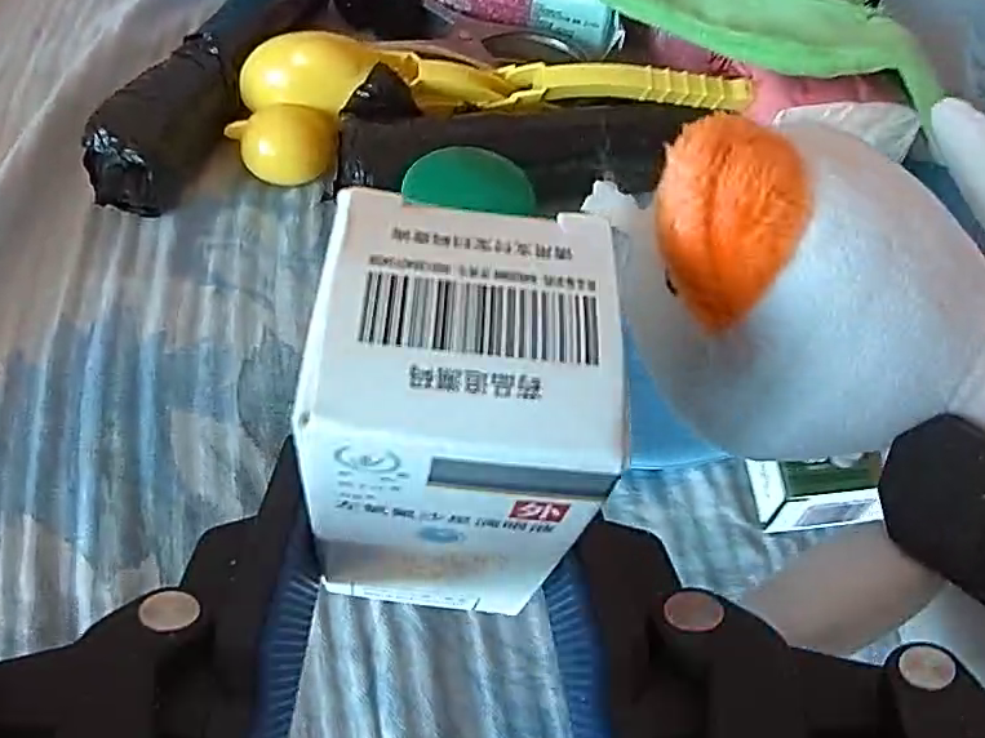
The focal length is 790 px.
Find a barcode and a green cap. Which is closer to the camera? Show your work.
Barcode: pixel (479, 321), depth ≈ 7.5 cm
Green cap: pixel (470, 182), depth ≈ 23.9 cm
Comparison: 7.5 < 23.9
Closer: barcode
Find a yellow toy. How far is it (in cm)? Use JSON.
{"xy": [323, 102], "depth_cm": 27.3}
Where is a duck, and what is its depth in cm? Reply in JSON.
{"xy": [851, 329], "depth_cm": 8.6}
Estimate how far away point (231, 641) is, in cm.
7.5
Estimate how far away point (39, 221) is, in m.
0.26
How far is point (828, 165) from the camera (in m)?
0.09
